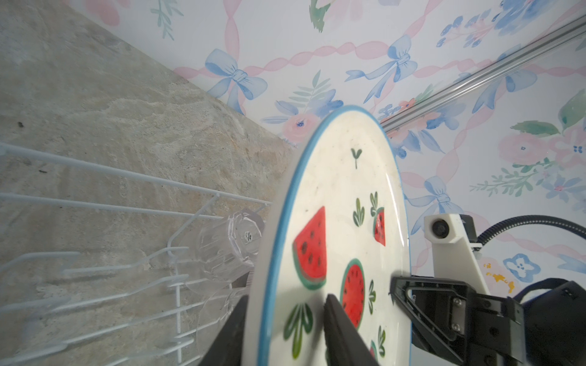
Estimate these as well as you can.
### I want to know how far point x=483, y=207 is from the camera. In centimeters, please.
Approx. 58.6 cm.

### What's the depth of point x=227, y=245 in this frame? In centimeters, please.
Approx. 22.0 cm.

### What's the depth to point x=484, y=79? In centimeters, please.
Approx. 61.5 cm.

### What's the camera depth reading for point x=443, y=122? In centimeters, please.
Approx. 67.3 cm.

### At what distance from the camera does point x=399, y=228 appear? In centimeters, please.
Approx. 20.8 cm.

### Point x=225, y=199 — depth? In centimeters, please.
Approx. 38.5 cm.

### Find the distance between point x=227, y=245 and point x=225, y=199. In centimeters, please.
Approx. 17.8 cm.

